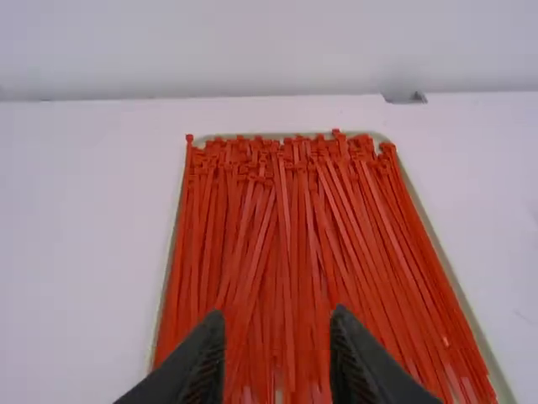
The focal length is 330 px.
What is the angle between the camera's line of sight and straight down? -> 43°
